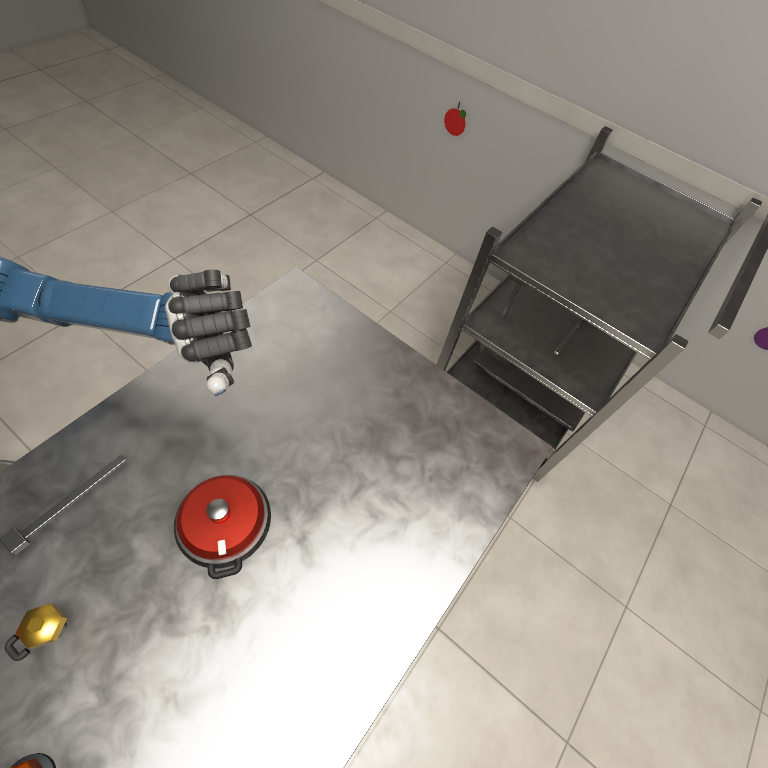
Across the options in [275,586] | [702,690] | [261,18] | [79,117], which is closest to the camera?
[275,586]

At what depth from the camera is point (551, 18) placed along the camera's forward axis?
5.416 ft

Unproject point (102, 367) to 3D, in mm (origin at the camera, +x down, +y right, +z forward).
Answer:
(-70, -1188, 1964)

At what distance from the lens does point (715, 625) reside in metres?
1.698

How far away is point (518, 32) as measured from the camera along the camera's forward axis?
1.742 meters

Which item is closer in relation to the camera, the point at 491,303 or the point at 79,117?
the point at 491,303

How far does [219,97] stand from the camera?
3053mm

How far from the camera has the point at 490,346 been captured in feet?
5.310

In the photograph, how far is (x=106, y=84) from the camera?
122.13 inches

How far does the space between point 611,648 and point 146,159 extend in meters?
3.320

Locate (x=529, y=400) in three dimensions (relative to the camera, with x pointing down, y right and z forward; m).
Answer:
(0.066, 0.585, 1.872)

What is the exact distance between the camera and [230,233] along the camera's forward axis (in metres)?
2.486

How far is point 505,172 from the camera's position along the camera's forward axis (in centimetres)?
212.4

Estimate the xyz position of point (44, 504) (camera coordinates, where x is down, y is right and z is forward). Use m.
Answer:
(0.216, -0.609, 0.835)

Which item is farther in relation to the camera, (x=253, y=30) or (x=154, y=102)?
(x=154, y=102)

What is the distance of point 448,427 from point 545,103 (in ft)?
5.021

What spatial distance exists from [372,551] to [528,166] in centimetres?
184.7

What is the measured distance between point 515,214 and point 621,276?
0.947 meters

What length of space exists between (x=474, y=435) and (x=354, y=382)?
291 millimetres

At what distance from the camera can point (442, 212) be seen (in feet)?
8.178

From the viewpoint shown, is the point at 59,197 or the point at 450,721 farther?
the point at 59,197

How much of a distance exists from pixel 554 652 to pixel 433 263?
187.3cm

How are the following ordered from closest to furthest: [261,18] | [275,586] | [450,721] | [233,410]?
[275,586] → [233,410] → [450,721] → [261,18]
